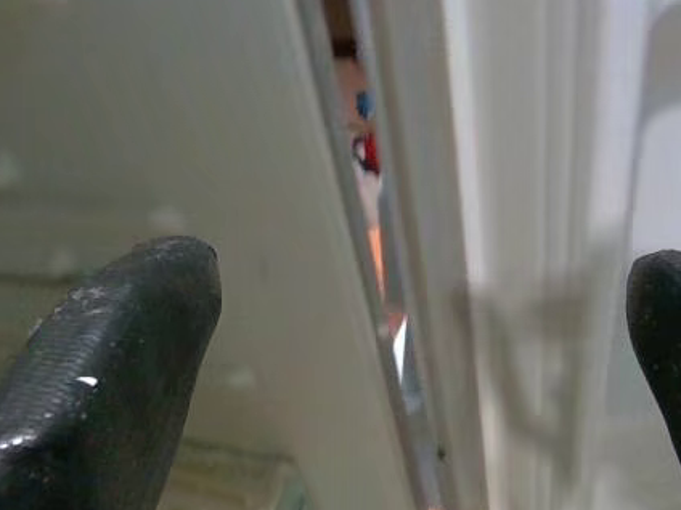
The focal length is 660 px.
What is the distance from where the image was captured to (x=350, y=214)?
302 mm

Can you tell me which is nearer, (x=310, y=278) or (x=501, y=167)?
(x=501, y=167)

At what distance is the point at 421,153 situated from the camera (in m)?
0.242

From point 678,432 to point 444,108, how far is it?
154mm

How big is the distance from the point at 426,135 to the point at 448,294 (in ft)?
0.278

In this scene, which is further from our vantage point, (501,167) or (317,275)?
(317,275)

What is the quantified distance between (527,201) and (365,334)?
16.1 cm

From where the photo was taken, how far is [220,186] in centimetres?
30.1

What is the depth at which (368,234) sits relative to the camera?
1.001ft

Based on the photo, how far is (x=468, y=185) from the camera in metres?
0.235

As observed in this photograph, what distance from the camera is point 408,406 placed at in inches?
15.89

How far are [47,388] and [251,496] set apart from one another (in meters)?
0.436

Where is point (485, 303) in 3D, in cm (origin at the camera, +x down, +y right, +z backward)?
(2.1, 6.2, -27.6)

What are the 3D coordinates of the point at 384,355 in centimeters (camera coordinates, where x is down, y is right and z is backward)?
(5.7, 2.5, -37.2)

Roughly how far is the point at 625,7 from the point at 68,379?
13.9 centimetres

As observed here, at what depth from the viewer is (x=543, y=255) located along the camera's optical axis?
231 mm

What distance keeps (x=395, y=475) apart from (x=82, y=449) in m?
0.423

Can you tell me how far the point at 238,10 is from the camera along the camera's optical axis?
0.236 metres

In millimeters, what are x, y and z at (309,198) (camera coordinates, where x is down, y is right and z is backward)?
(-26, -14, -295)

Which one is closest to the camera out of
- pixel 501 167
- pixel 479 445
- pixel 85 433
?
pixel 85 433

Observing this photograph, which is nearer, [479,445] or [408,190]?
[408,190]

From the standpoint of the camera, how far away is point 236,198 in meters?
0.304

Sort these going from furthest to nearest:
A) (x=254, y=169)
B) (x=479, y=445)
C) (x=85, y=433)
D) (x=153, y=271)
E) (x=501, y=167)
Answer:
(x=479, y=445)
(x=254, y=169)
(x=501, y=167)
(x=153, y=271)
(x=85, y=433)
